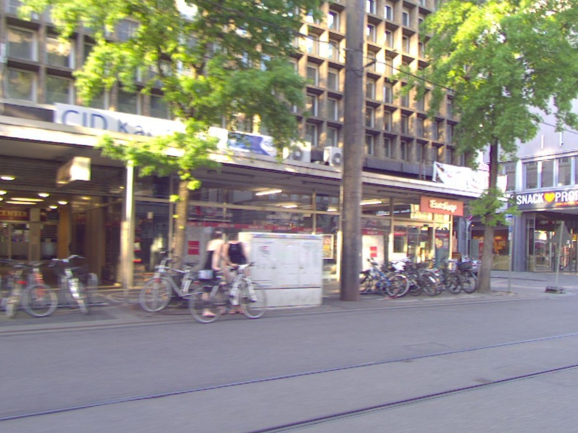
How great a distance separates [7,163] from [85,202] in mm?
4487

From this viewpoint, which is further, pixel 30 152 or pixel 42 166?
pixel 42 166

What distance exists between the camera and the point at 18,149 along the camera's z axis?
40.1 feet

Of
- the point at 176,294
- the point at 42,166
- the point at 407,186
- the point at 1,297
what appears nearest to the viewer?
the point at 1,297

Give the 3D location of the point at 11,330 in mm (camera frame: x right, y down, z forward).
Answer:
(-4256, 1681, 7401)

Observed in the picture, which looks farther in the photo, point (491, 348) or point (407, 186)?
point (407, 186)

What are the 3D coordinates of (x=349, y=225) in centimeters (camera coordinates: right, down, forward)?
(153, 24, 1286)

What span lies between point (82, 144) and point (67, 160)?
657 millimetres

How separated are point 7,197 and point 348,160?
21.7 metres

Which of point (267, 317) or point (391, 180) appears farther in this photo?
point (391, 180)

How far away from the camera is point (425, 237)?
74.1 ft

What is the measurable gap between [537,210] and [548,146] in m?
4.17

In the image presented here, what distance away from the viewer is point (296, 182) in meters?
17.9

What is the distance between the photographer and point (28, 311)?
8704 millimetres

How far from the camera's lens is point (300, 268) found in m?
11.6

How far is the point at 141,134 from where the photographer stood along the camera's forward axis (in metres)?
11.8

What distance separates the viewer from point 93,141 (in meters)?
11.0

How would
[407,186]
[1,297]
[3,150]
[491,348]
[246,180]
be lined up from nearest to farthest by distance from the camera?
[491,348], [1,297], [3,150], [246,180], [407,186]

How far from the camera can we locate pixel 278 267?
11.3m

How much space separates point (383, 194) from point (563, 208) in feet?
64.8

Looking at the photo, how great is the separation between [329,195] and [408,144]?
394cm

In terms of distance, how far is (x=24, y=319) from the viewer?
835 centimetres

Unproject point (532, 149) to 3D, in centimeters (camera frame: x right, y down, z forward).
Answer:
(1577, -415, 3343)
